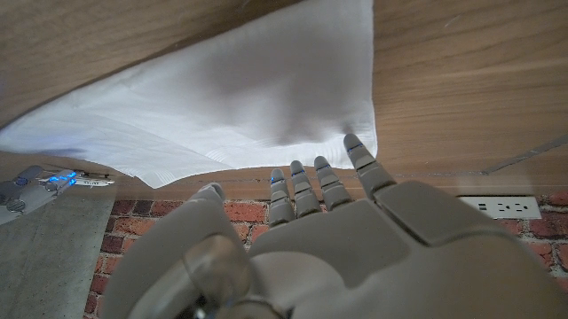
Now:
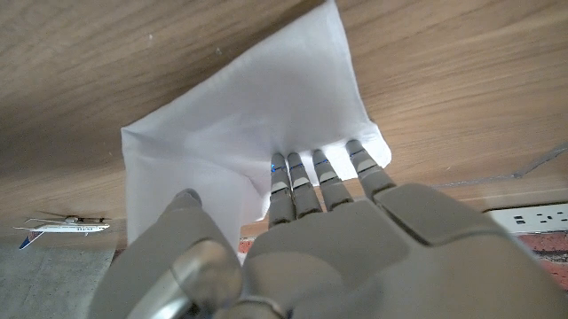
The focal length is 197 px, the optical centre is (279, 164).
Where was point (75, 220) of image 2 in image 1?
[82, 174]
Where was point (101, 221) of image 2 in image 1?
[106, 177]
